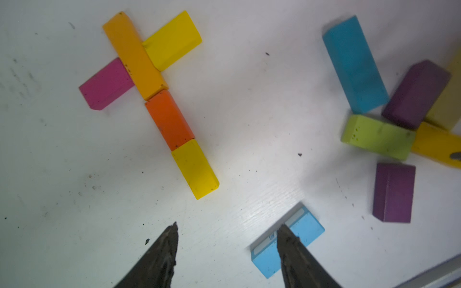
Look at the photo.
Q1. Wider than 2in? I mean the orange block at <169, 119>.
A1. No

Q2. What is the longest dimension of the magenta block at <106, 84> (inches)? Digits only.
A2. 2.3

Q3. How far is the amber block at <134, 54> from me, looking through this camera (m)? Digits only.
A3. 0.181

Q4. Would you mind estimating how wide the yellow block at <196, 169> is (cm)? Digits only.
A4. 3.3

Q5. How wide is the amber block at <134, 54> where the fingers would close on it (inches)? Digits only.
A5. 1.2

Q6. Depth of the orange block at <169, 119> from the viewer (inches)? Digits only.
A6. 7.2

